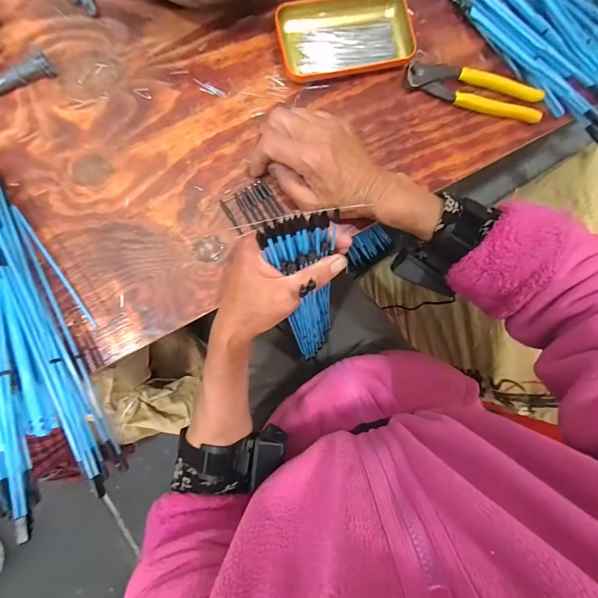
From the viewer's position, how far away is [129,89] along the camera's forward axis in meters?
0.329

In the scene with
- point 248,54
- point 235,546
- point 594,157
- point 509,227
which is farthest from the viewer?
point 594,157

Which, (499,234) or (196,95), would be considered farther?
(196,95)

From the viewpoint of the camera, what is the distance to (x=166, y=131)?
0.332 meters

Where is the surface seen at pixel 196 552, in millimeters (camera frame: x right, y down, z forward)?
(-84, 207, 260)

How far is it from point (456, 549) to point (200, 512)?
0.751ft

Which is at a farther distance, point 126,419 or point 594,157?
point 126,419

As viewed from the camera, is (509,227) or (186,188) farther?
(186,188)

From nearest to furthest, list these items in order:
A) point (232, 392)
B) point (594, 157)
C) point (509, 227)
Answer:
point (509, 227) → point (232, 392) → point (594, 157)

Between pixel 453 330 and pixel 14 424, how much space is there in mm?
697

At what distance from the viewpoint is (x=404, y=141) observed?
0.363 meters

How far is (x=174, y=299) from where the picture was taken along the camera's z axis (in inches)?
12.84

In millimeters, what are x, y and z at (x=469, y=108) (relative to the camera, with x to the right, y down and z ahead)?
(197, -220, 367)

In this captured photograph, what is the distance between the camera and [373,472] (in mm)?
242

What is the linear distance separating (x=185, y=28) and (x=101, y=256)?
0.847 ft

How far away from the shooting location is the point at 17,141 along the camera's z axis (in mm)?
315

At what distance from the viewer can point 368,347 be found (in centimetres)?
53.1

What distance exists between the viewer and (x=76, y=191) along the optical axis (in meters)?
0.320

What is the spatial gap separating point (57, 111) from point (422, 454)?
463 mm

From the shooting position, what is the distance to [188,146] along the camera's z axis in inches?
13.13

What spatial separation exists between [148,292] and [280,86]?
26.4 cm

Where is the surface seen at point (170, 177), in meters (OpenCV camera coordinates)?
(-0.133, -0.126, 0.331)

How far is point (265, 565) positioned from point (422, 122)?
44.8 centimetres
